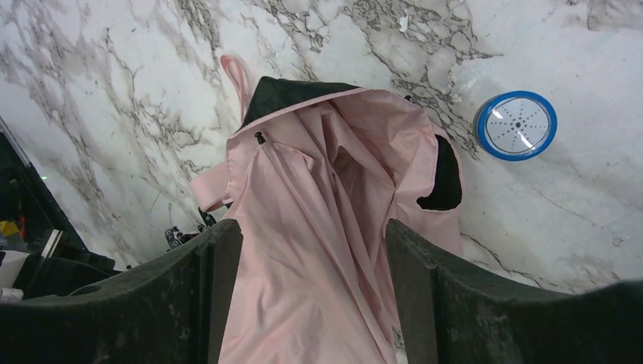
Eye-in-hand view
**Question:** How far from the camera would you say the pink fabric near 318,220 is?
**Answer:** The pink fabric near 318,220 sits about 15.9 centimeters away.

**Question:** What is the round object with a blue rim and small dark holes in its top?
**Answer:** A shaker-style container or lid

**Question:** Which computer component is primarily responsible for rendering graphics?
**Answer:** The graphics processing unit (GPU)

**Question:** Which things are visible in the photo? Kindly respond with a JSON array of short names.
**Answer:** ["pink fabric item with black patches", "round blue-rimmed object with holes", "gripper fingers", "marble-patterned surface", "dark equipment at the left edge"]

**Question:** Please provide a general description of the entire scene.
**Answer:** A pink fabric item with black patches and a small loop lies crumpled on a white and grey marble-patterned surface. Two dark gripper fingers extend over it from the bottom of the view. A round, blue-rimmed object with a perforated top stands to the right, and some dark equipment is visible at the left edge.

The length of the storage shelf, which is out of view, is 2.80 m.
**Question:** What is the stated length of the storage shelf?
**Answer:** The stated length of the storage shelf is 2.80 m.

